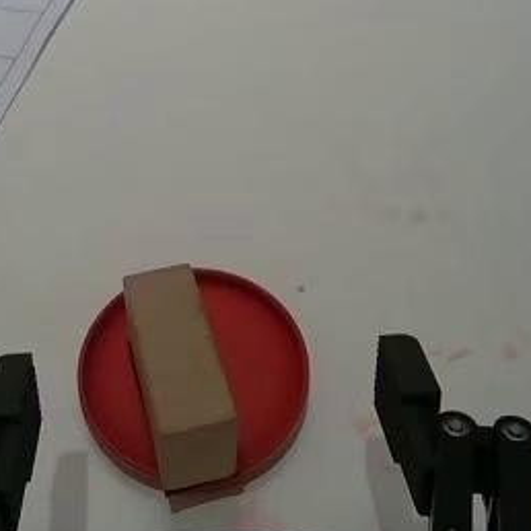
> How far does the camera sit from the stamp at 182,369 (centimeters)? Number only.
19.7
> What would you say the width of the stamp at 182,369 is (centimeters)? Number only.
2.0
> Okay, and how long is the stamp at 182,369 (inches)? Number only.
2.1
